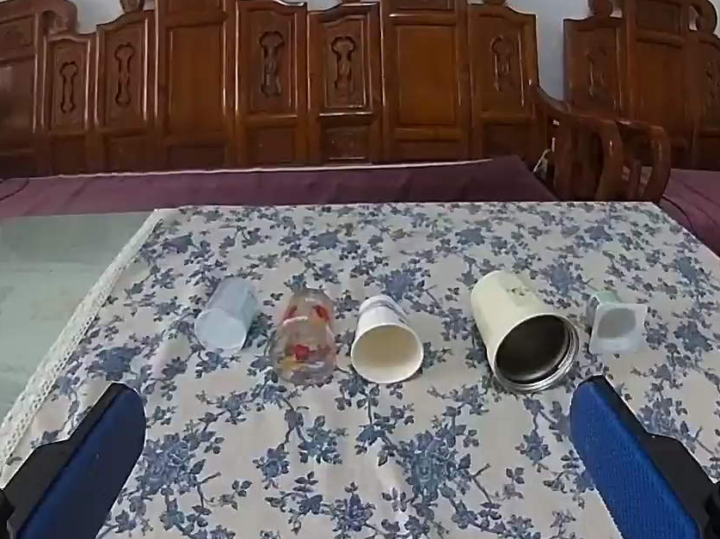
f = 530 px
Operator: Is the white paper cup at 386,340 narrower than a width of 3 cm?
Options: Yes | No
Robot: No
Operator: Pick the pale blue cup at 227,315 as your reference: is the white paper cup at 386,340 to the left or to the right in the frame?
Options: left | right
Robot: right
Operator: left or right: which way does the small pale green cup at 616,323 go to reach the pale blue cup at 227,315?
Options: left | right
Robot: left
